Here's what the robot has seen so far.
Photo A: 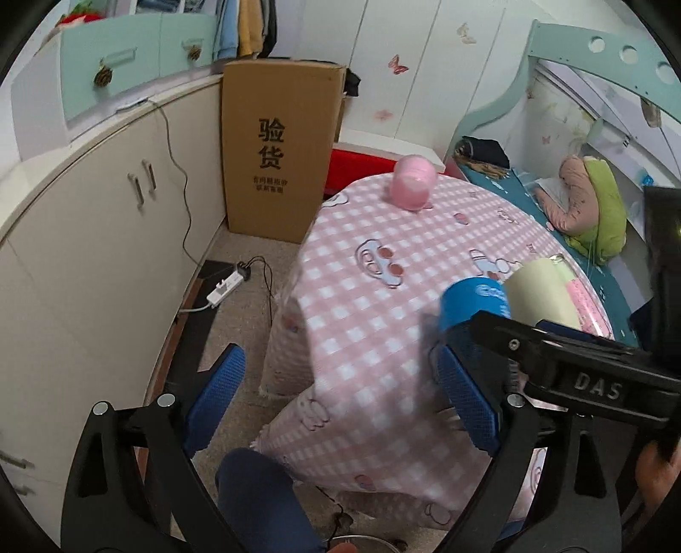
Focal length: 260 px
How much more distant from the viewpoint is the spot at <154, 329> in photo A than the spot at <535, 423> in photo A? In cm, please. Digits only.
62.3
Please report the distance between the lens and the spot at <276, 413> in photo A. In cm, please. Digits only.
75.5
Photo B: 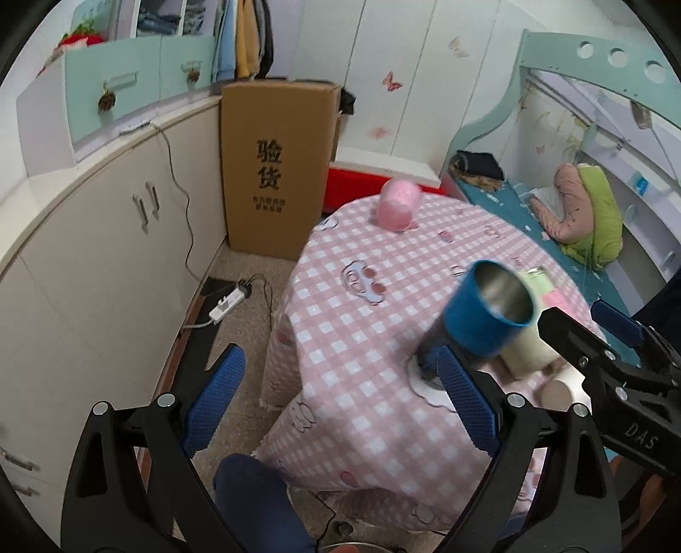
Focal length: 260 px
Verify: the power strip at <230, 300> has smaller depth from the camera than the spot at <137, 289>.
nope
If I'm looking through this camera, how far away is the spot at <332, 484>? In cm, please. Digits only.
20.7
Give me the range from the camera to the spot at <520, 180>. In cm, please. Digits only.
160.0
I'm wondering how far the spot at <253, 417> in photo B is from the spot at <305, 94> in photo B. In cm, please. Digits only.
113.1
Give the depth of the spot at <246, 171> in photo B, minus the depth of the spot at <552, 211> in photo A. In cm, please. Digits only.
-19.4
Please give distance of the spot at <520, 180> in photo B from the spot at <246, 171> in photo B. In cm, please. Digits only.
193.5
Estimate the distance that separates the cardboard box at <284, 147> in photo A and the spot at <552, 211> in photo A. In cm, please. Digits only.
153.8
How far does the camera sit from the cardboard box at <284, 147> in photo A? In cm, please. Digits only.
91.2
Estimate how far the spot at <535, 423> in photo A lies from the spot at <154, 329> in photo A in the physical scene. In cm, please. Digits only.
92.4
